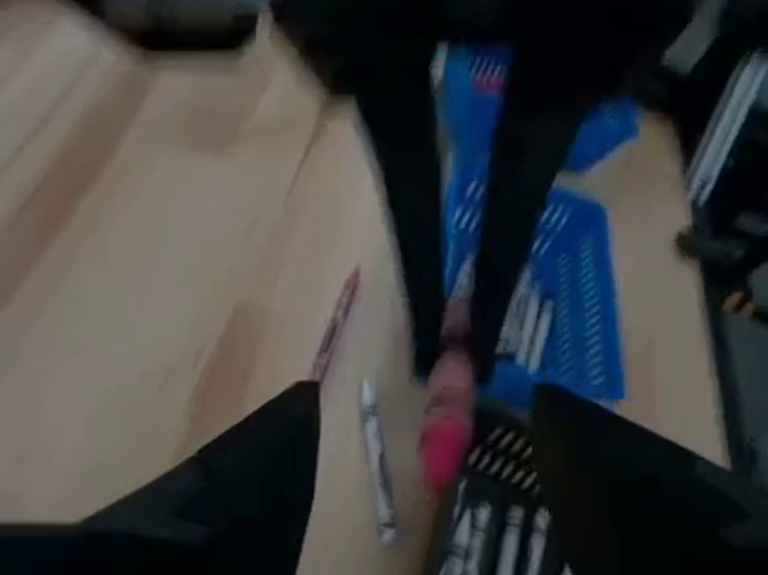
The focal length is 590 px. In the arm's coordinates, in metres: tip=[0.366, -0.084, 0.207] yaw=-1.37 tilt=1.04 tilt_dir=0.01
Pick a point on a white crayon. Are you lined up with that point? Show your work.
White crayon: pixel (376, 458)
Spot straight below the gripper: (430, 412)
Gap right in the image ≈ 0.052 m (measured parallel to the ground, though from here the point appears left of the landing spot)
Gap up in the image ≈ 0.079 m (measured parallel to the ground, though from here the point appears below the landing spot)
Image right, in the arm's axes = (cos(yaw), sin(yaw)) = (cos(-1.37), sin(-1.37)) = (0.199, -0.980)
Image up, in the arm's axes = (-sin(yaw), cos(yaw)) = (0.980, 0.199)
Move = gap right * image right + gap up * image up = 0.052 * (0.199, -0.980) + 0.079 * (0.980, 0.199) = (0.088, -0.035) m
Goal = tip + move = (0.366, -0.084) + (0.088, -0.035) = (0.454, -0.119) m
Length of the move = sqrt(0.088^2 + (-0.035)^2) = 0.095 m
Lined up (within 0.02 m)? 0.095 >= 0.02, so no
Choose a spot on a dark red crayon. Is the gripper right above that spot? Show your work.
Dark red crayon: pixel (333, 323)
Spot straight below the gripper: (430, 412)
Gap right in the image ≈ 0.023 m (measured parallel to the ground, though from here the point appears left of the landing spot)
Gap up in the image ≈ 0.161 m
Image right, in the arm's axes = (cos(yaw), sin(yaw)) = (cos(-1.37), sin(-1.37)) = (0.199, -0.980)
Image up, in the arm's axes = (-sin(yaw), cos(yaw)) = (0.980, 0.199)
Move = gap right * image right + gap up * image up = 0.023 * (0.199, -0.980) + 0.161 * (0.980, 0.199) = (0.162, 0.009) m
Goal = tip + move = (0.366, -0.084) + (0.162, 0.009) = (0.528, -0.075) m
Length of the move = sqrt(0.162^2 + 0.009^2) = 0.162 m
Lined up (within 0.02 m)? 0.162 >= 0.02, so no
